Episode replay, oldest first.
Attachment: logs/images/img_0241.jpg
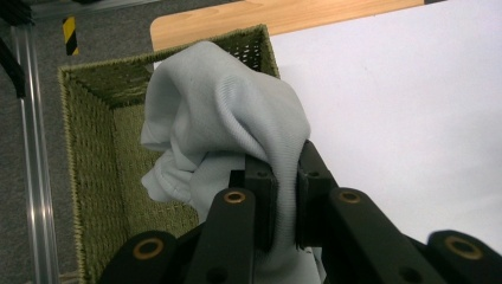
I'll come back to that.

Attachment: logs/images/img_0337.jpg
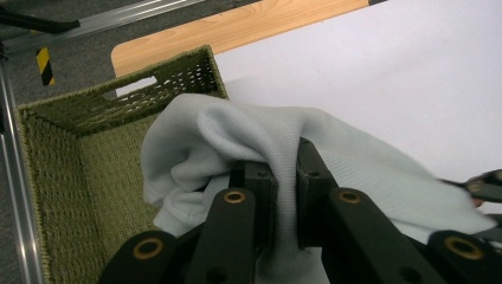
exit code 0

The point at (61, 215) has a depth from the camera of 0.322 meters.
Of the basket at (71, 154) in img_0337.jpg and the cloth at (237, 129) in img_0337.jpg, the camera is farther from the basket.
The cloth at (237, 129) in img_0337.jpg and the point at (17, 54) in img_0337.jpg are 1.555 meters apart.
